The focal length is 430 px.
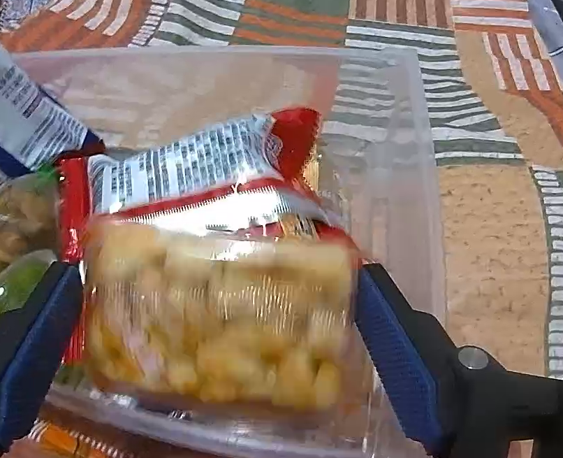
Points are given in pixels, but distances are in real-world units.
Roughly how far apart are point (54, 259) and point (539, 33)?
532mm

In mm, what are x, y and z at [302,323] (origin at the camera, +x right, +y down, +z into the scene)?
(6, 24, 107)

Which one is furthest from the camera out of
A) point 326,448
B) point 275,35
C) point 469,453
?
point 275,35

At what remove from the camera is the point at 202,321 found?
108mm

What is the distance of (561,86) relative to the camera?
13.41 inches

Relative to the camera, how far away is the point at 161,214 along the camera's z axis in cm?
14.6

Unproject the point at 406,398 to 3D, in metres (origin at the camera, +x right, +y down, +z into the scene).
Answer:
(0.026, 0.034, 0.080)

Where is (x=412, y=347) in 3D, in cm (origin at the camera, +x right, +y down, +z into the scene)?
(2.7, 2.4, 8.3)

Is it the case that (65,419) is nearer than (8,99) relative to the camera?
Yes

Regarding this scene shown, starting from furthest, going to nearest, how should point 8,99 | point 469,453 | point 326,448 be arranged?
point 8,99 > point 326,448 > point 469,453

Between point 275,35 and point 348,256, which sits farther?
point 275,35

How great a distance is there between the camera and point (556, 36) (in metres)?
0.43

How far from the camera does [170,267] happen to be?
112 millimetres

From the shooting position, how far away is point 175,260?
0.11 meters

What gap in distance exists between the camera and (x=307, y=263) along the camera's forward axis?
0.364 feet

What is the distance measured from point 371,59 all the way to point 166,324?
13.7 cm

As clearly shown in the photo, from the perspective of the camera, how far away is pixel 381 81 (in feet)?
0.60

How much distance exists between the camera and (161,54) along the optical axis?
0.602 feet

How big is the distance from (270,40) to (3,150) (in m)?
0.31

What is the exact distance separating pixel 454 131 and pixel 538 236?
0.09 meters

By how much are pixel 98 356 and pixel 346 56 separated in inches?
5.97

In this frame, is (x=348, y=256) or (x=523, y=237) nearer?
(x=348, y=256)

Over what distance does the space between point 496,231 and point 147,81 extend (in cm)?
18.9
